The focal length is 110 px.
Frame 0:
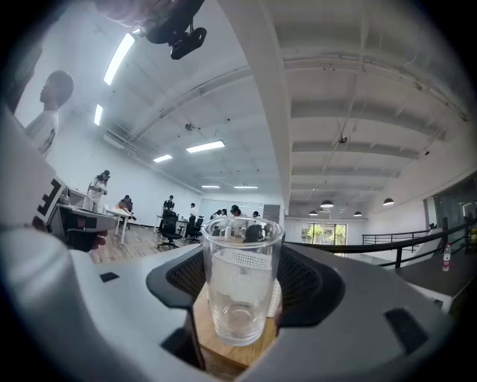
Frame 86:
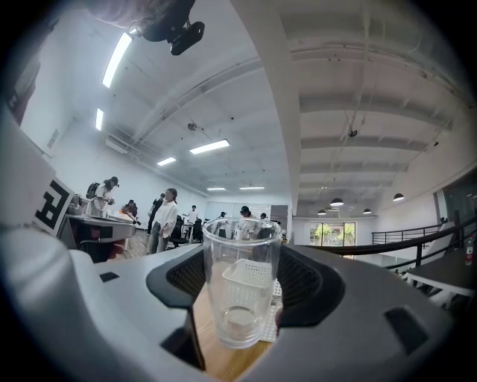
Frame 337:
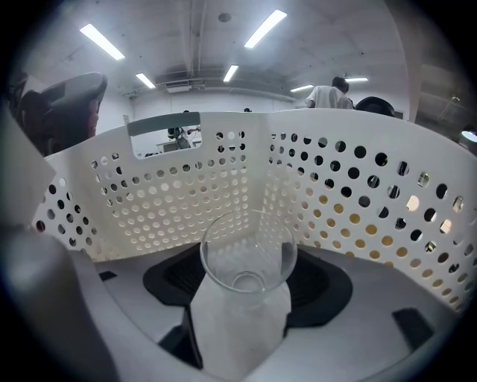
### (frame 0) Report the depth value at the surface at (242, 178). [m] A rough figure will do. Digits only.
6.3

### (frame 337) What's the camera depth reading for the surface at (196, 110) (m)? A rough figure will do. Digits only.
4.2

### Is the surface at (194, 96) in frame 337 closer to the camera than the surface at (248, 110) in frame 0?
No

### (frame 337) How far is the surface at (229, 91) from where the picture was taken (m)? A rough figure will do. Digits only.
4.2

